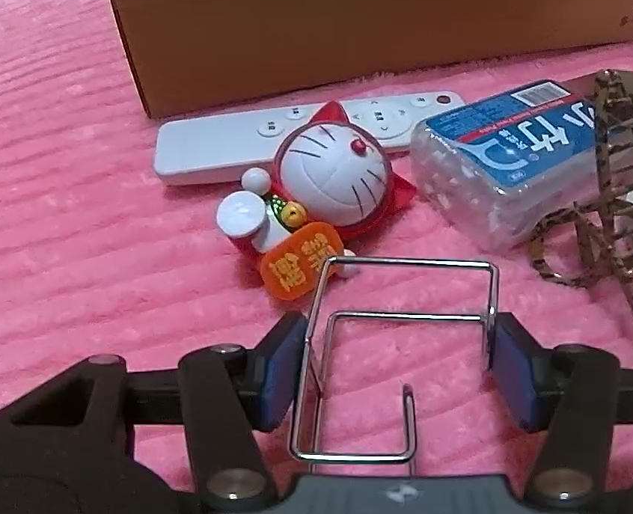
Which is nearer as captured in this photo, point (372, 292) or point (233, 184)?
point (372, 292)

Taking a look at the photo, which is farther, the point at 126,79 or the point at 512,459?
the point at 126,79

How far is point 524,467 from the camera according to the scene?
0.144m

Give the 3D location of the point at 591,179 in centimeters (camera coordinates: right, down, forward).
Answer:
(10.7, -2.9, 19.9)

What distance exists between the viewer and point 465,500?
0.200 feet

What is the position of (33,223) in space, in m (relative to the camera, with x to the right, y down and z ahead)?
(-0.133, -0.012, 0.238)

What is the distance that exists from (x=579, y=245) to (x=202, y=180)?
15.5 centimetres

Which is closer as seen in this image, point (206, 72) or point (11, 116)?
point (206, 72)

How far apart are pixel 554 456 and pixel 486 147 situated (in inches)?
5.74

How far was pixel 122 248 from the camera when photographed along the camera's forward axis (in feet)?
0.730

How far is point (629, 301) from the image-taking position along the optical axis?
161 millimetres

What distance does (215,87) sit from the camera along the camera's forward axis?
0.899ft

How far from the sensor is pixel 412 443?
0.153 m

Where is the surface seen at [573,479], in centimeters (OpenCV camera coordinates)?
(3.1, 2.9, 6.1)

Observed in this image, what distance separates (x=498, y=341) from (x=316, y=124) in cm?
10.7

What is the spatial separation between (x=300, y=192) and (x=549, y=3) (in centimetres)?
18.7

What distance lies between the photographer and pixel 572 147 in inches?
7.54

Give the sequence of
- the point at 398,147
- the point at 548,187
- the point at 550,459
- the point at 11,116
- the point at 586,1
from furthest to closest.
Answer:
the point at 11,116 > the point at 586,1 > the point at 398,147 > the point at 548,187 > the point at 550,459

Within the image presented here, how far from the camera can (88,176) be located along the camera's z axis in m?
0.256

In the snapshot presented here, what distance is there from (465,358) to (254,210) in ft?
0.276

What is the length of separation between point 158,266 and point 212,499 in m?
0.159

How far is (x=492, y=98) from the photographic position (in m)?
0.215

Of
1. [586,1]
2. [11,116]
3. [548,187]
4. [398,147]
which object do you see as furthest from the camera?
[11,116]
